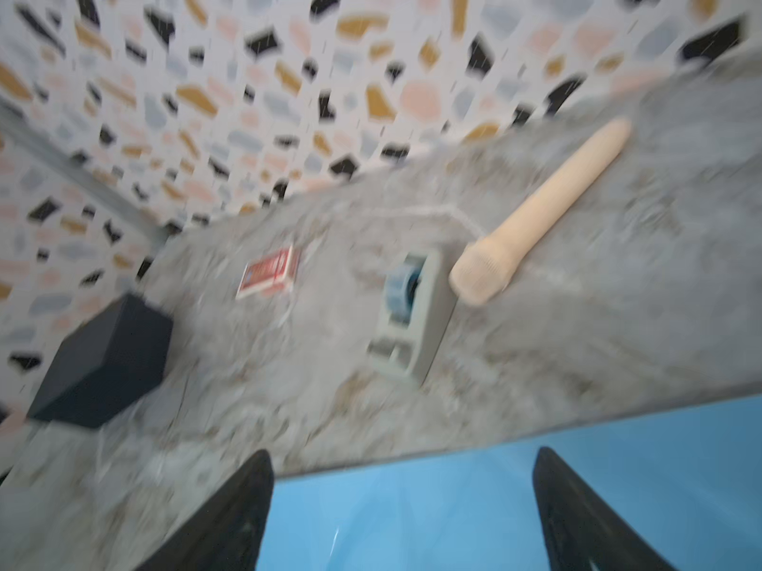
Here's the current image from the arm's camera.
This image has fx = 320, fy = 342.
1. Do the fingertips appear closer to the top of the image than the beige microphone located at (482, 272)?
no
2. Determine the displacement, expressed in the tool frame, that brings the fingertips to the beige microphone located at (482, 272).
6.9 centimeters right, then 2.8 centimeters down, then 18.5 centimeters forward
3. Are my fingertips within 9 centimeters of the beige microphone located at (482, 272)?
no
